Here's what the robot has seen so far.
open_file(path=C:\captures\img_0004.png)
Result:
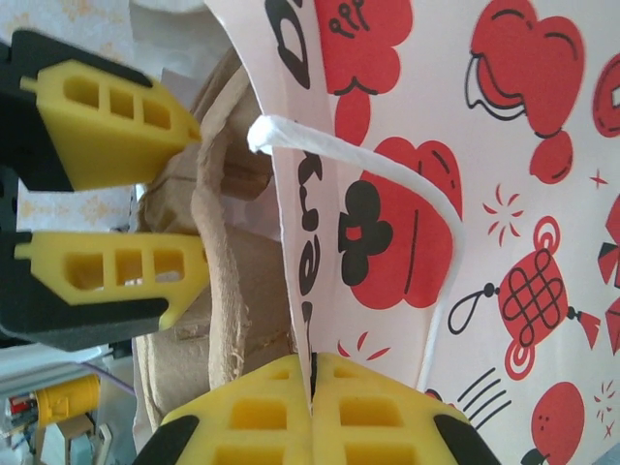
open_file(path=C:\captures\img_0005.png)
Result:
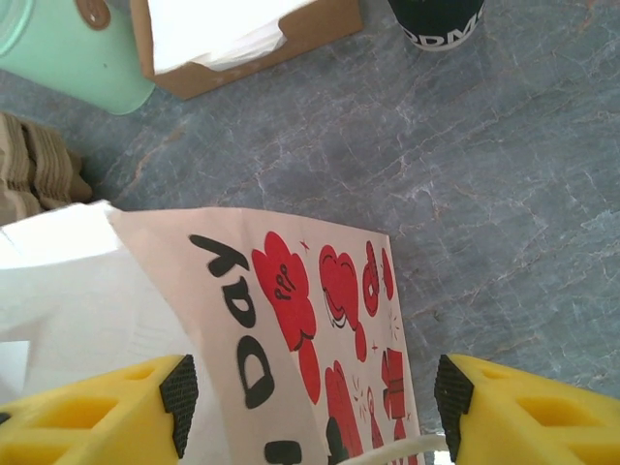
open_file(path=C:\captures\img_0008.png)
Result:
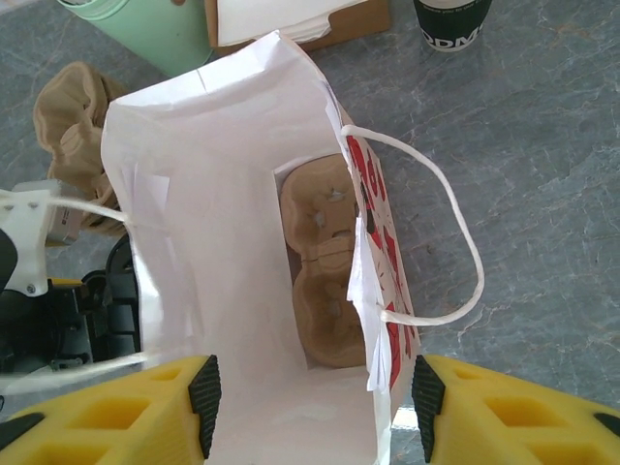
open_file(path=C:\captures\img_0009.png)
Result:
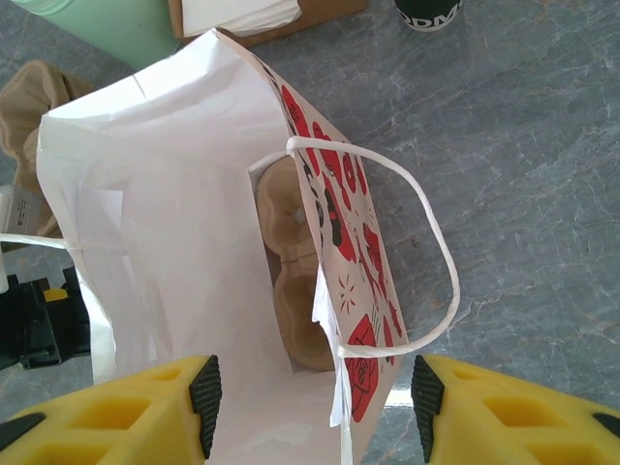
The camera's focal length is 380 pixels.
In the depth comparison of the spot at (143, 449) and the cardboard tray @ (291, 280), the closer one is the spot at (143, 449).
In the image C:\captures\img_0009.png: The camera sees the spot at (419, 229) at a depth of 39cm.
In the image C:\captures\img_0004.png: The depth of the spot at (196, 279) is 12cm.
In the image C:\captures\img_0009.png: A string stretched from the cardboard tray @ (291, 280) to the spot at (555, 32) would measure 34cm.
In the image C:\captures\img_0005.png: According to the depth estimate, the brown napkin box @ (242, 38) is 33cm from the camera.
